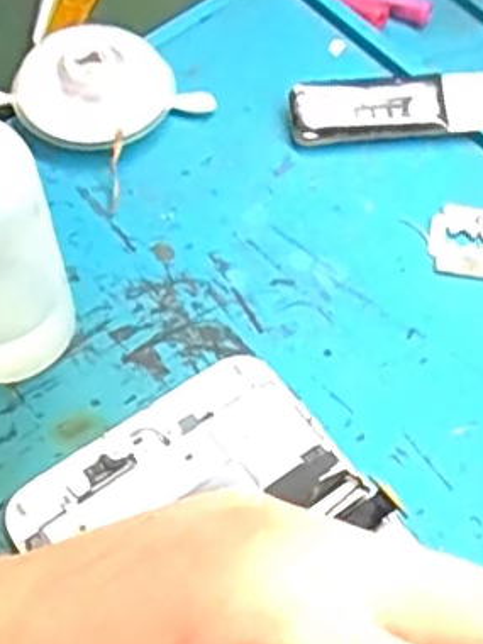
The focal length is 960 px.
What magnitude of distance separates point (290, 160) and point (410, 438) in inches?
3.54

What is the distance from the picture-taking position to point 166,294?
25.5 centimetres

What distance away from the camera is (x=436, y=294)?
0.256 metres

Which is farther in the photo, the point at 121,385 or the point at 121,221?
the point at 121,221

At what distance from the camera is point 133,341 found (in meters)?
0.248

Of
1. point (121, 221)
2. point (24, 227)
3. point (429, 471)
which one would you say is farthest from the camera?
point (121, 221)

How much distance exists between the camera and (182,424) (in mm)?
233

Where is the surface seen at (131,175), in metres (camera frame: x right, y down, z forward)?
(-0.030, -0.040, 0.272)

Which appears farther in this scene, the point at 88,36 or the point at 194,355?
the point at 88,36

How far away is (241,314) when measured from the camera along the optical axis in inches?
9.97

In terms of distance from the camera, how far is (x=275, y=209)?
27.1 centimetres

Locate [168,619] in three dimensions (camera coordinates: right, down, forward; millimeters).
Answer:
(-11, 46, 145)

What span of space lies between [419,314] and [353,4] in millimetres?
108

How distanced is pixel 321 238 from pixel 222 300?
0.033m

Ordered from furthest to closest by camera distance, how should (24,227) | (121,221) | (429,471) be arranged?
1. (121,221)
2. (429,471)
3. (24,227)

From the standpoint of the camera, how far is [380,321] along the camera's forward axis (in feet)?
0.828

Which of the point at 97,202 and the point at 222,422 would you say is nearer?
the point at 222,422

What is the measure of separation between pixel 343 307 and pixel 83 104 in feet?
0.303

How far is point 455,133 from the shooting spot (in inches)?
10.95

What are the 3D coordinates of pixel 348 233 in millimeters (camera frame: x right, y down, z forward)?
(29, -24, 265)

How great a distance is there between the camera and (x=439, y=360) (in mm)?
247

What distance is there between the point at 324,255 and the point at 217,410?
56 mm
